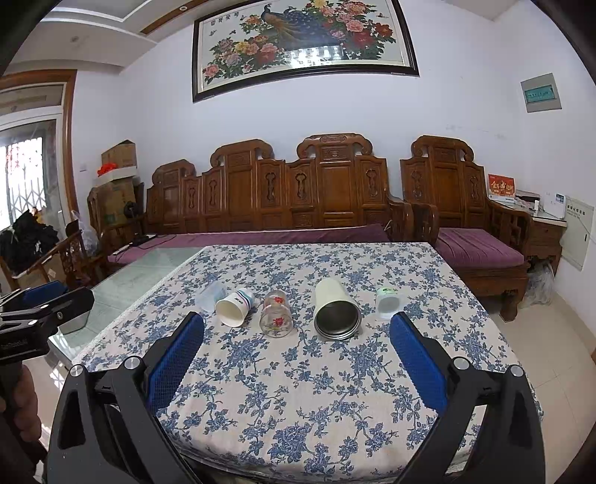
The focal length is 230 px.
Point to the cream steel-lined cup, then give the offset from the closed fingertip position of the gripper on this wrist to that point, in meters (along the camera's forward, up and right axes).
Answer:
(335, 311), offset (0.310, -0.083, 0.075)

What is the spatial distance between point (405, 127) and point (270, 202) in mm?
1125

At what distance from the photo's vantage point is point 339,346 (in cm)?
40.4

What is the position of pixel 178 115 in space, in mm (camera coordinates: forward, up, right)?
(1597, 1218, -1061)

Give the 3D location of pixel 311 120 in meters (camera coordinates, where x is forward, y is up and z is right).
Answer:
(1.448, 0.929, 0.101)

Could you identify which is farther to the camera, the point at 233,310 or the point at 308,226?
the point at 308,226

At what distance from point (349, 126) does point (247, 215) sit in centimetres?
97.8

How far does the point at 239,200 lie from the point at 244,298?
1.29 meters

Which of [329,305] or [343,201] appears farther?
[343,201]

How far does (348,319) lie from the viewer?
44.0cm

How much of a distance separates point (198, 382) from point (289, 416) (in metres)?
0.17

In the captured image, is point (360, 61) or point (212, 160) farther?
point (212, 160)

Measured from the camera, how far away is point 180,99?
153.6cm

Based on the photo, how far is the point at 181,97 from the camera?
1.53m

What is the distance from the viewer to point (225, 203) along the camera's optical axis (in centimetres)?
169.0

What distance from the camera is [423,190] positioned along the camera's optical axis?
1366 mm

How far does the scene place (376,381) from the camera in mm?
315

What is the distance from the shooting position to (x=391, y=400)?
272mm
